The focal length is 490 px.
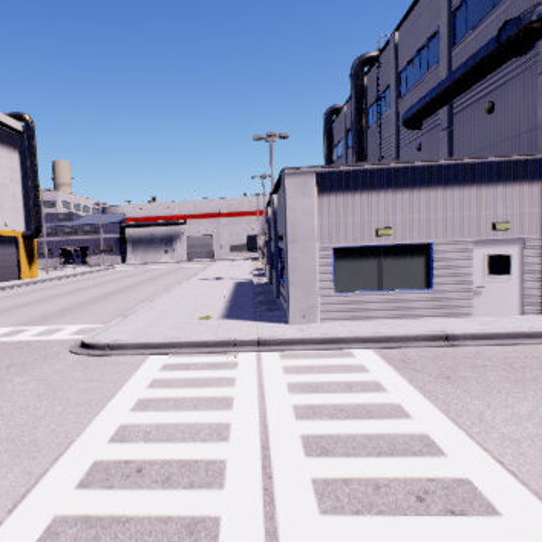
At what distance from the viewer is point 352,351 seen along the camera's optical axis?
13128 mm

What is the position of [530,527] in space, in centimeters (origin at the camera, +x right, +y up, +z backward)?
(253, -257, -521)

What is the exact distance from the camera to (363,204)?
1604cm

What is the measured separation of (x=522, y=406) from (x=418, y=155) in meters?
21.7

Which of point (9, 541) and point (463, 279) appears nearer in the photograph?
point (9, 541)

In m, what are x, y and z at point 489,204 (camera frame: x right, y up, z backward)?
(6.53, 2.00, -16.23)

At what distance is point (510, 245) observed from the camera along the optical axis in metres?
16.4

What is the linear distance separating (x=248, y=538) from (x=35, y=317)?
19.3m

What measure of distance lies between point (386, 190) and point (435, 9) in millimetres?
14389

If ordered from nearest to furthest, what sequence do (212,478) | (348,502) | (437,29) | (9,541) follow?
(9,541), (348,502), (212,478), (437,29)

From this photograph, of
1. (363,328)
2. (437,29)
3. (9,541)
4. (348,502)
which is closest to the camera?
(9,541)

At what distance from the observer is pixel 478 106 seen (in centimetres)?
2130

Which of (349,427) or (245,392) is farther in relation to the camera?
(245,392)

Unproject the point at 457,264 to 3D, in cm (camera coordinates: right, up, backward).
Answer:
(565, 17, -1629)

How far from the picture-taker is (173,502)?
547cm

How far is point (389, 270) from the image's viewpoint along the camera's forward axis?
53.6 feet

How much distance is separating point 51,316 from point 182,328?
9.22 m

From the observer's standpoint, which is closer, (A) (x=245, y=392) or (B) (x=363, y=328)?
(A) (x=245, y=392)

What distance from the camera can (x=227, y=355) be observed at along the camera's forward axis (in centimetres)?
1282

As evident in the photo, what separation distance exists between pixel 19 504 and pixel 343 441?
4.44 m

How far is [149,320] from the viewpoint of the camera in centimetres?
1748

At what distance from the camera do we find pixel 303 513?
5330 millimetres

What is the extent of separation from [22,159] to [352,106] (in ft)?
109
